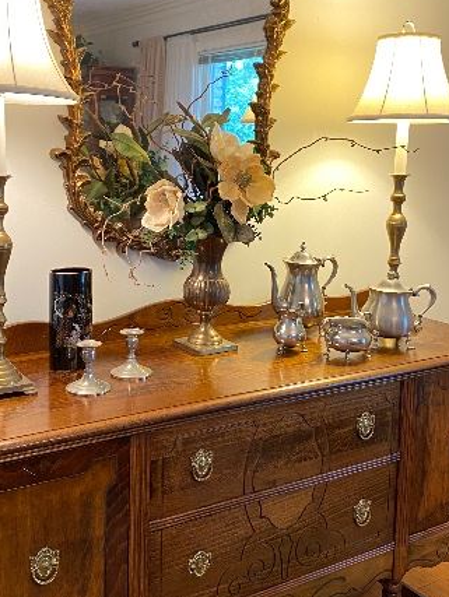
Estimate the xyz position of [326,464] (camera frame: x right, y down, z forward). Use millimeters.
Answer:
(244, 397, 1812)

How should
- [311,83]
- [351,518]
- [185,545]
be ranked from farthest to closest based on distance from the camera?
[311,83]
[351,518]
[185,545]

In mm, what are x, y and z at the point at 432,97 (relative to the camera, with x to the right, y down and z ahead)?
(588, -569, 2067)

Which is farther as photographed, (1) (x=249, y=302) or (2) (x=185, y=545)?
(1) (x=249, y=302)

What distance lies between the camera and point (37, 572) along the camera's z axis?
1415 mm

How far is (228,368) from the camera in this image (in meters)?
1.80

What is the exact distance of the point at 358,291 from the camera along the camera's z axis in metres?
2.51

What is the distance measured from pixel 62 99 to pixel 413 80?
1083 millimetres

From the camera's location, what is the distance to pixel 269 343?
2031mm

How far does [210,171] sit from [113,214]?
0.28m

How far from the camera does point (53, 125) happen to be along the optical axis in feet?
5.98

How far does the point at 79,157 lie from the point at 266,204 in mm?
489

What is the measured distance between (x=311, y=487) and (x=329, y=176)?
1027mm

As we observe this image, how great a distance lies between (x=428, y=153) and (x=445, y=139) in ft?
0.32

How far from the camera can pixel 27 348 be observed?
6.04 ft

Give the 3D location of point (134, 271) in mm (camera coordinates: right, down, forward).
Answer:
(-246, -74, 2025)

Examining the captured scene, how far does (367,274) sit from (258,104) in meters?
0.74

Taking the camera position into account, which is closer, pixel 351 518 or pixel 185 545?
pixel 185 545

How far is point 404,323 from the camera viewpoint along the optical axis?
2023 millimetres

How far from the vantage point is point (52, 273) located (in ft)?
5.55

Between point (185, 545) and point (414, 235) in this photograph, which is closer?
point (185, 545)

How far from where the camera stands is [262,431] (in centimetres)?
168

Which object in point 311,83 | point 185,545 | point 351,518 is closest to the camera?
point 185,545
